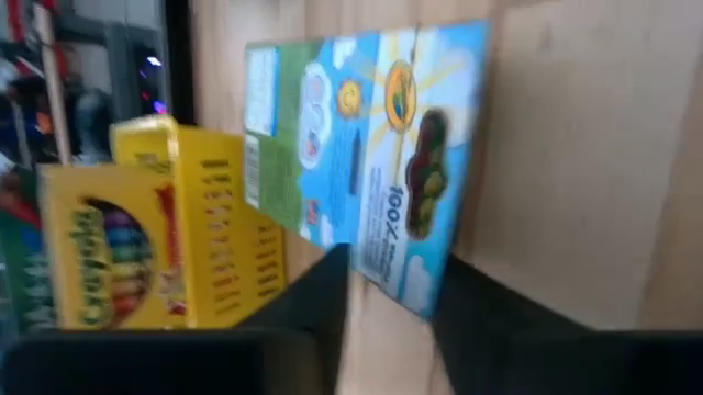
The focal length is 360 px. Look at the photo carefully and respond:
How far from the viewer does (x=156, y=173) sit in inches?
6.33

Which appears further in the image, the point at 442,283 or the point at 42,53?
the point at 42,53

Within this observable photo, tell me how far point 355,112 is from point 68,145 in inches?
101.78

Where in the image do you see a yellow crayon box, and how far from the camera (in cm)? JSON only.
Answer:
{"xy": [100, 247], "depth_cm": 14.8}

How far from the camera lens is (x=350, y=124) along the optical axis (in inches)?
4.15

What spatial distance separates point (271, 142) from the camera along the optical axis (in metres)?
0.143

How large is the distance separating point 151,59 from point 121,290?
7.844 ft

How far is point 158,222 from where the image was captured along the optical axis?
0.160 m

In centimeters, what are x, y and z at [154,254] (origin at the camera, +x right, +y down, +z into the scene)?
(-9.0, 2.4, 16.0)

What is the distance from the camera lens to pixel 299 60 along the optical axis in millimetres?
122

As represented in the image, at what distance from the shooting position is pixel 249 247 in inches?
7.24

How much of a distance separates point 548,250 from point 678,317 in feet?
0.095

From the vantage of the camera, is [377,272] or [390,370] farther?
[390,370]

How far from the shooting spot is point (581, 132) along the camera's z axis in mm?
88

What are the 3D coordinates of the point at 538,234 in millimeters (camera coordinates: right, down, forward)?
(51, 9, 98)

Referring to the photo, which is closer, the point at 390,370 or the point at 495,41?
the point at 495,41

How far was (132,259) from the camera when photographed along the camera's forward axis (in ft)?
0.508

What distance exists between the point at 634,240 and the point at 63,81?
8.867ft

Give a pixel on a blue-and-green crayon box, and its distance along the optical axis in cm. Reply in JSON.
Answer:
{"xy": [363, 155], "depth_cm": 10.3}
